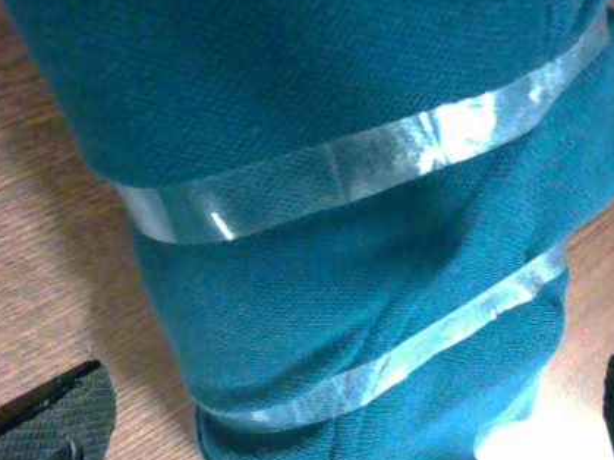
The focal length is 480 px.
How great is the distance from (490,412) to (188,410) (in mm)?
98

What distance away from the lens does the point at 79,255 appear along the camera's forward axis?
0.395ft

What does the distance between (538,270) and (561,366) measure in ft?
0.651

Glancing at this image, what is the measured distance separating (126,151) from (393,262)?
0.055 meters

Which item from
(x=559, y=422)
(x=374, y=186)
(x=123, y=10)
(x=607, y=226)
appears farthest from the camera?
(x=559, y=422)

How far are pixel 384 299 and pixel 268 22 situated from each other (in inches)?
2.40

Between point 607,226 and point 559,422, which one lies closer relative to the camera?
point 607,226

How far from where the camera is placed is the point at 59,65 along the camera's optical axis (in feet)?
0.234

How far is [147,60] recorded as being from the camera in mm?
68

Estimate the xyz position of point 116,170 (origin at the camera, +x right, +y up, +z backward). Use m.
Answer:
(-0.031, 0.010, -0.079)

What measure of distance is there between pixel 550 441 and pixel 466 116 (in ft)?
1.050

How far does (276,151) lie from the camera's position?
0.078 m

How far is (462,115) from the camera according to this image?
83 millimetres

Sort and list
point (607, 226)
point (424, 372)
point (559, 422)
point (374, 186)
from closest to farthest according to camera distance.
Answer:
1. point (374, 186)
2. point (424, 372)
3. point (607, 226)
4. point (559, 422)

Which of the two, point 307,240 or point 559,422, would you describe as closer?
point 307,240

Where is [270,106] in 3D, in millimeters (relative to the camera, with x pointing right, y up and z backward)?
(-6, 19, -74)

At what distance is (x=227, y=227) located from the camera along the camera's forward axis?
84mm

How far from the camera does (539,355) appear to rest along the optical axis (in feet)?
0.473

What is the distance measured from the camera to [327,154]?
0.081 metres

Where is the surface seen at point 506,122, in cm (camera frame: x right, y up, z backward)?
(3.8, 2.1, -8.8)

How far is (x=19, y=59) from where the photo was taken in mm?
100

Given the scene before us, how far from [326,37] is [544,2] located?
0.039m
